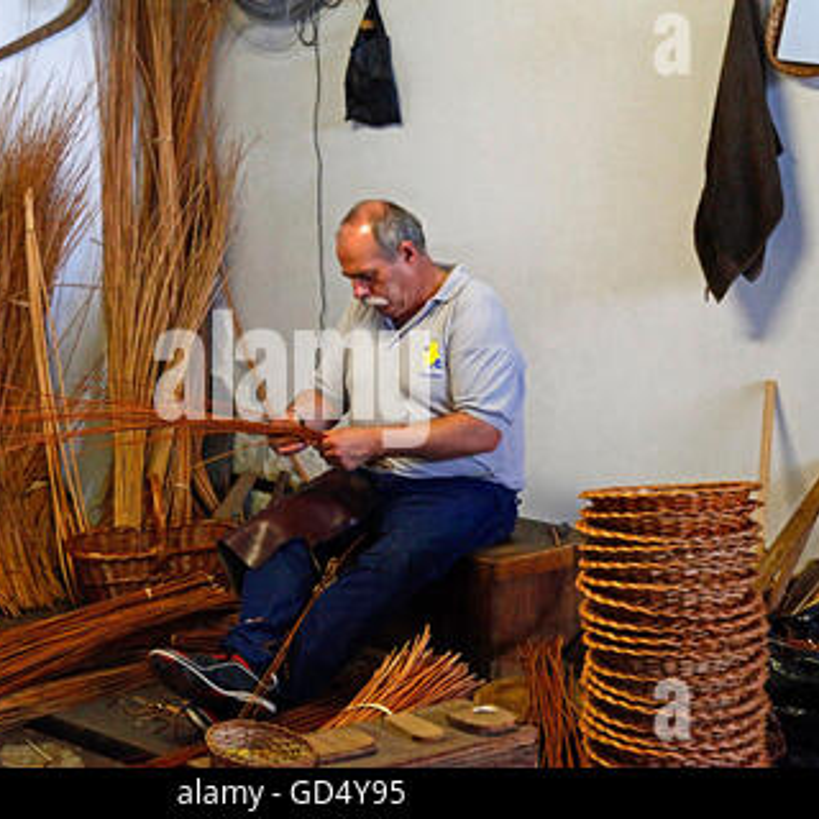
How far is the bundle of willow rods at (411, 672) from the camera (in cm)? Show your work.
Edges: (335, 727), (450, 651)
Physical size ≈ 25.9 cm
Apparent size = √((450 − 335)² + (727 − 651)²) = 138 px
Focal length ≈ 1190 px
Depth = focal length × physical size ÷ apparent size = 1190 × 25.9 ÷ 138 = 223.3 cm
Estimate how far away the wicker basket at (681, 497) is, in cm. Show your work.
Edges: (579, 499), (758, 492)
Physical size ≈ 28.6 cm
Apparent size = √((758 − 579)² + (499 − 492)²) = 179 px
Depth = focal length × physical size ÷ apparent size = 1190 × 28.6 ÷ 179 = 190.1 cm
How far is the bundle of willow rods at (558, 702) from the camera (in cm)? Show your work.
Edges: (546, 639), (560, 768)
Physical size ≈ 24.9 cm
Apparent size = √((560 − 546)² + (768 − 639)²) = 130 px
Depth = focal length × physical size ÷ apparent size = 1190 × 24.9 ÷ 130 = 227.9 cm
